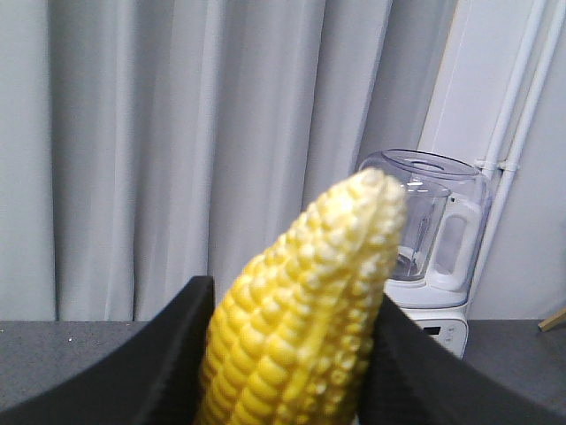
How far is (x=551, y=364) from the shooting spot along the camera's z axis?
87.1 centimetres

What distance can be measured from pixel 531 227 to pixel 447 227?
354 millimetres

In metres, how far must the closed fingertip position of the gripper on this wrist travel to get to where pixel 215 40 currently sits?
0.63

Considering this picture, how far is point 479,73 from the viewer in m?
0.78

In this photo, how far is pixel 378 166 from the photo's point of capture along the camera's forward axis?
0.71 m

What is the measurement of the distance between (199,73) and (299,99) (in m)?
0.17

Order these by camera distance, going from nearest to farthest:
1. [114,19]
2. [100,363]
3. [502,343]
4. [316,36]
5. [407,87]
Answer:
[100,363] → [114,19] → [316,36] → [407,87] → [502,343]

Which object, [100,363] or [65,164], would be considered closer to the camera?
[100,363]

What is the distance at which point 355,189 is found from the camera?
0.09m

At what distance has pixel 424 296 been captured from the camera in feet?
2.34

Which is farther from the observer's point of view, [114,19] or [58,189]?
[58,189]

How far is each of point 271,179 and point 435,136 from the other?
31.2cm

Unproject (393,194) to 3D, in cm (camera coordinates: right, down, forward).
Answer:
(2.3, -0.1, 9.1)

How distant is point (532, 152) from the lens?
0.89 meters

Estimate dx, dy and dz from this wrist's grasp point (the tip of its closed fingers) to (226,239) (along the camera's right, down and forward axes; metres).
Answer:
(-0.105, 0.046, 0.692)

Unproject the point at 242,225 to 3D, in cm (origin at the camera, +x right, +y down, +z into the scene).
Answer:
(-7.5, 4.9, 80.3)

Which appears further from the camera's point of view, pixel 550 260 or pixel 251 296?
pixel 550 260

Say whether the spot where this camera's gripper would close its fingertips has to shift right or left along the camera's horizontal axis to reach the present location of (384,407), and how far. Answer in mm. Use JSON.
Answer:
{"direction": "right", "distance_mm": 19}

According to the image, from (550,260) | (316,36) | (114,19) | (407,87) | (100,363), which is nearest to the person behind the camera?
(100,363)

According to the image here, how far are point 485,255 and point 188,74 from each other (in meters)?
0.71

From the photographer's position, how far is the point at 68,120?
0.68 meters

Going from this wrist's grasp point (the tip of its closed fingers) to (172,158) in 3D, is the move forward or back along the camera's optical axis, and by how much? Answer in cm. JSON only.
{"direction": "forward", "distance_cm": 60.0}

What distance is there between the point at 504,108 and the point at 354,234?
2.775ft

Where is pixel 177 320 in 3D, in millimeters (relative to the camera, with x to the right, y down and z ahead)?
(-22, 25, 91)

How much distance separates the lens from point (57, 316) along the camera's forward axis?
774mm

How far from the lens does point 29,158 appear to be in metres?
0.67

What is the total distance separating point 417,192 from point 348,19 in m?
0.30
